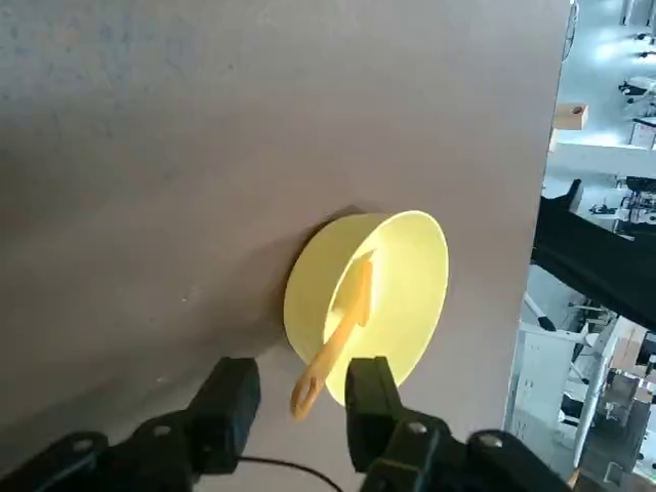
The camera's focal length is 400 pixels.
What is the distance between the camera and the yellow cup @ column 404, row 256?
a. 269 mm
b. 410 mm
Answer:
a
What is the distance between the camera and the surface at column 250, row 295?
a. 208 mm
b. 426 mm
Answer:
a
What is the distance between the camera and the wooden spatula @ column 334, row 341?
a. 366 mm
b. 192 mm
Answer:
b
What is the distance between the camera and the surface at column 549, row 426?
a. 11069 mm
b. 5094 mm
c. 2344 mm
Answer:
c
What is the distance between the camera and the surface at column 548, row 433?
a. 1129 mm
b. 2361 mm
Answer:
b
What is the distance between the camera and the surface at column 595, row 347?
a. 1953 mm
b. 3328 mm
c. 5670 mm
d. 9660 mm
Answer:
a
